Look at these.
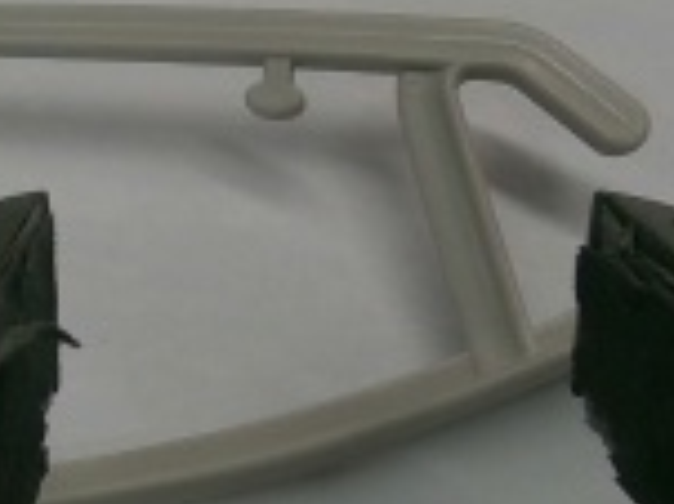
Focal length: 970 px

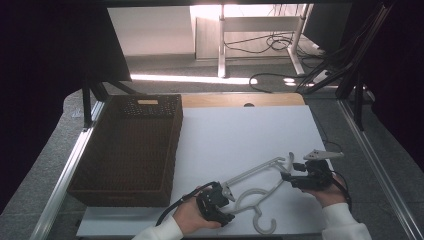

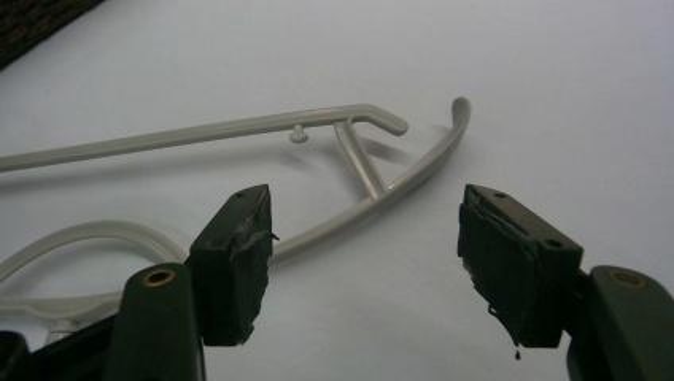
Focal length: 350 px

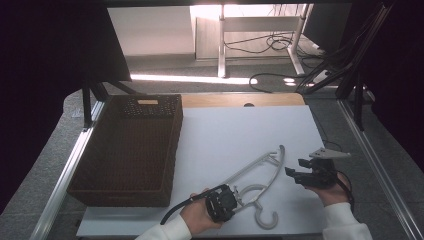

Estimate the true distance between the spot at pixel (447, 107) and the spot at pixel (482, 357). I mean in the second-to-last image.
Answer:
about 14.8 cm
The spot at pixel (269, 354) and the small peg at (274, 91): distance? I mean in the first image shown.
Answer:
about 5.4 cm
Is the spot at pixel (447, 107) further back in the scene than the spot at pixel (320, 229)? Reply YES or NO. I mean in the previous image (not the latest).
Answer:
YES
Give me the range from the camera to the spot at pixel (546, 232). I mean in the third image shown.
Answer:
about 7.3 cm
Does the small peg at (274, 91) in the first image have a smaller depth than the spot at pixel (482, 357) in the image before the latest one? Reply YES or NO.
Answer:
NO
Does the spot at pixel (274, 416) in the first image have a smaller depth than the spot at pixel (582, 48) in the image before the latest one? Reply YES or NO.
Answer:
YES
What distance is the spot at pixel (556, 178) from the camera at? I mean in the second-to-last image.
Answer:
about 19.0 cm
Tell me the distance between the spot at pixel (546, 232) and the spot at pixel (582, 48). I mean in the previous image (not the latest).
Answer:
about 23.4 cm
